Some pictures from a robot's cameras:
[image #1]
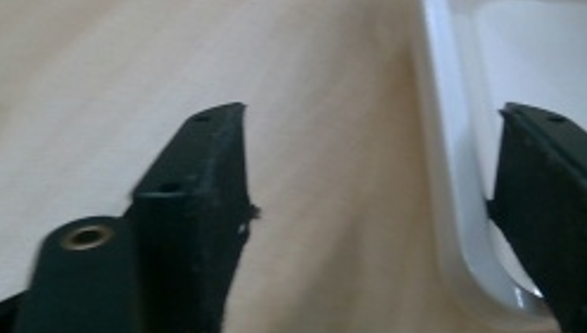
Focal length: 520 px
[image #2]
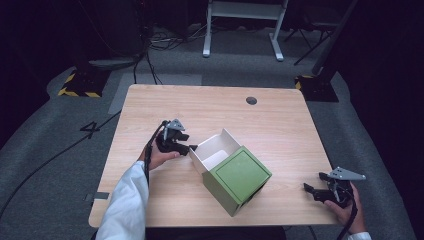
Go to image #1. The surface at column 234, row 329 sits 13.8cm from the camera.
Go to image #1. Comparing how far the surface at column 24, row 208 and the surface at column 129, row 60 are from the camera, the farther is the surface at column 129, row 60.
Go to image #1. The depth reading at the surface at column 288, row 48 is 18.2cm.
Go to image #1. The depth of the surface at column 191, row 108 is 16.9cm.
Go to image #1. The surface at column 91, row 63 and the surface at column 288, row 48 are 6.6cm apart.
